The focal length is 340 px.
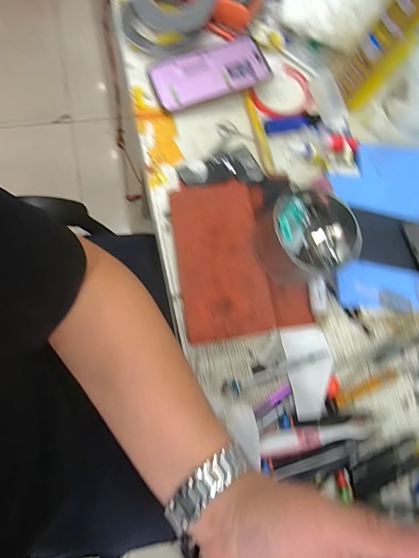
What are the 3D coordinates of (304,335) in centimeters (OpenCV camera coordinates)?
(10.9, 6.2, 41.1)

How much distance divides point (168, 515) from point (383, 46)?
53.1 cm

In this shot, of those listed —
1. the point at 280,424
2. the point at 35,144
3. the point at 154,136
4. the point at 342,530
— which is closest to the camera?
the point at 342,530

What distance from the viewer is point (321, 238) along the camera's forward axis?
1.337ft

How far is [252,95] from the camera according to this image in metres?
0.45

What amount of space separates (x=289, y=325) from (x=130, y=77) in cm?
39.6

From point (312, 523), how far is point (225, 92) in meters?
0.46

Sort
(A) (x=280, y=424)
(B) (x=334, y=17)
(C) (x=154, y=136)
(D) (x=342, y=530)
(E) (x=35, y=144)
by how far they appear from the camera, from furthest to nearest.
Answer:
(E) (x=35, y=144)
(B) (x=334, y=17)
(C) (x=154, y=136)
(A) (x=280, y=424)
(D) (x=342, y=530)

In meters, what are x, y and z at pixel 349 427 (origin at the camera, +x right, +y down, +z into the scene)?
(0.148, 0.155, 0.392)

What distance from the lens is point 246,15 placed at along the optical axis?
46.9 cm

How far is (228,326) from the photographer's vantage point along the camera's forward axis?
369mm

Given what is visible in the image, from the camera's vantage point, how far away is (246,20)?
0.47m

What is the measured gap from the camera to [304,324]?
41.2 centimetres

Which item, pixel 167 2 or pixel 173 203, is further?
pixel 167 2

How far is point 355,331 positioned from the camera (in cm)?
42.8

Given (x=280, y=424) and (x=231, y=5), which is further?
(x=231, y=5)

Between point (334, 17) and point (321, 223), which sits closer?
point (321, 223)

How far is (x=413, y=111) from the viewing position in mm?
483

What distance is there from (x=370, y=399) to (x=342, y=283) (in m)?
0.13

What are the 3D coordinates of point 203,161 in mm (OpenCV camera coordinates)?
(-10, -160, 434)

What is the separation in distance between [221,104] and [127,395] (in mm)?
388

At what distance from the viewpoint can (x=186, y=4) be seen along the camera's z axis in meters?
0.45

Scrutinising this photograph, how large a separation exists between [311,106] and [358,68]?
7.2 centimetres
